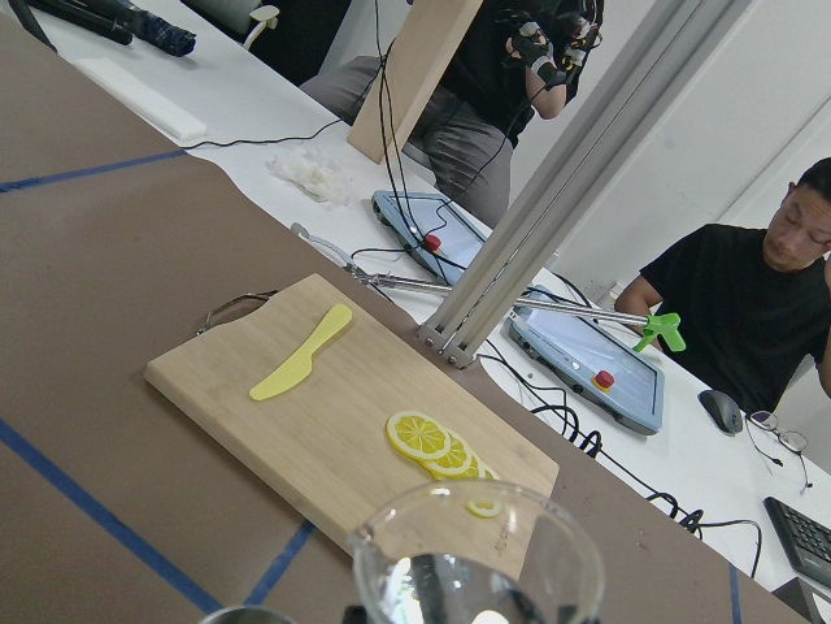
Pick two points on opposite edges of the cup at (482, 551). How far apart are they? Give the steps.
Real size ≈ 8.2 cm
Edges: (353, 551), (596, 551)
Apparent size = 596 - 353 = 243 px
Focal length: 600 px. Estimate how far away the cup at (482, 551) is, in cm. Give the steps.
Depth = focal length * real size / apparent size = 600 * 8.2 / 243 = 20.2 cm
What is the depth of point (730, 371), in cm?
153.7
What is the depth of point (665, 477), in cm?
93.6
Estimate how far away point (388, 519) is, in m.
0.201
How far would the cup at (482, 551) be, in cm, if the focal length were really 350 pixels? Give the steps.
Depth = focal length * real size / apparent size = 350 * 8.2 / 243 = 11.8 cm
